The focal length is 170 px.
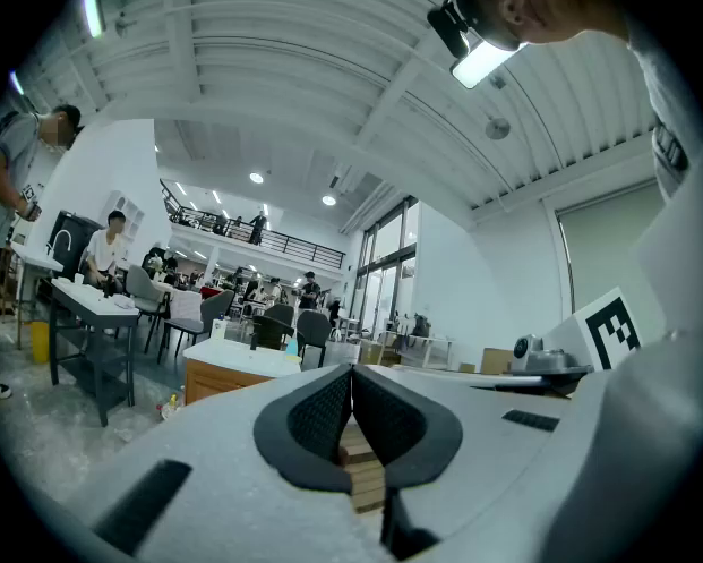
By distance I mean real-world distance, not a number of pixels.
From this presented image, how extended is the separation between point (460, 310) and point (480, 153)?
1.939 meters

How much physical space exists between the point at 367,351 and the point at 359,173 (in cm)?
504.1

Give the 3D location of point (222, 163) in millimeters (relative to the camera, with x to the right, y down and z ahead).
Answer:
(-5220, -4767, 5019)

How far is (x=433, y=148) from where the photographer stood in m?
1.413

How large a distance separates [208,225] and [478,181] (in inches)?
328.65

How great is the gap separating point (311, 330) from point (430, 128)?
2527 millimetres

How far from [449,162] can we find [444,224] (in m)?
1.376

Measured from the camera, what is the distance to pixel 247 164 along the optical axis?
5076mm

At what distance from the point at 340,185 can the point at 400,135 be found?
182.10 inches

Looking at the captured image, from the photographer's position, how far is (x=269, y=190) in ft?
19.997

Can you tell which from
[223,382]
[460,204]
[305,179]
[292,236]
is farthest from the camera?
[292,236]

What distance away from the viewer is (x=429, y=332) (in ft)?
6.399

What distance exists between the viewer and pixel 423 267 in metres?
3.003

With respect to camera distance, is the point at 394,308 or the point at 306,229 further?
the point at 306,229

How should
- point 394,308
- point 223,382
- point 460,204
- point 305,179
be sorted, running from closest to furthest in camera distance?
point 223,382
point 460,204
point 394,308
point 305,179

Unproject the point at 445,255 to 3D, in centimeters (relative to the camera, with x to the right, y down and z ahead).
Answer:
(155.2, -42.6, 259.4)

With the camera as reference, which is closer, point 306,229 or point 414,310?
point 414,310

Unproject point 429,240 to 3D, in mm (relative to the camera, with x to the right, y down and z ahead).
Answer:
(1479, -768, 3014)

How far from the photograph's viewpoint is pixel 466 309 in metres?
2.034

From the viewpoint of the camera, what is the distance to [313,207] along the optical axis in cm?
673.3

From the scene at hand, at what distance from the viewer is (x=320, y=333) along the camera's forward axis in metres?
2.015

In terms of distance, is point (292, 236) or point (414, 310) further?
point (292, 236)

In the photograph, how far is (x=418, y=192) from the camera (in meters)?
1.818
